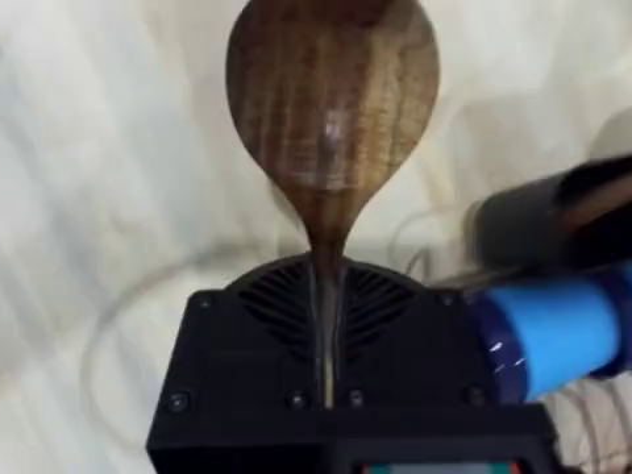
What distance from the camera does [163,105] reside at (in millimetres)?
331

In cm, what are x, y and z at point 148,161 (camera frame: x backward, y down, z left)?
(-33.2, -5.2, 11.5)

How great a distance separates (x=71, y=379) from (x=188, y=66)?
0.752ft

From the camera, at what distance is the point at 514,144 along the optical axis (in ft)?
1.205

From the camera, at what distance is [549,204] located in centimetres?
24.0

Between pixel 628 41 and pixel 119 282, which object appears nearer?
pixel 119 282

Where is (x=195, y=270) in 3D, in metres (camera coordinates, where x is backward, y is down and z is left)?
(-0.339, 0.023, 0.084)

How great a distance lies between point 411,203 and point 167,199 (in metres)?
0.176

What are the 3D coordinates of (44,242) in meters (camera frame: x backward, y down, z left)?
(-0.325, 0.004, 0.182)

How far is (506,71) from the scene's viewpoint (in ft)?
1.190

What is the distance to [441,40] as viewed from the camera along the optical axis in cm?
35.5

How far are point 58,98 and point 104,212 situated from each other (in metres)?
0.082

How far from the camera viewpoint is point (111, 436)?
335 mm

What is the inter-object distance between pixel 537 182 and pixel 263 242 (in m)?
0.183

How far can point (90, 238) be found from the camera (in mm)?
329

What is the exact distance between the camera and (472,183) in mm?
365

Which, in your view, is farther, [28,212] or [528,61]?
[528,61]

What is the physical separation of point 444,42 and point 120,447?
14.61 inches

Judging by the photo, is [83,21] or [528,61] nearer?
[83,21]

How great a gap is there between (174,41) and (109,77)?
0.163 ft

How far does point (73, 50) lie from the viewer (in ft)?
1.054
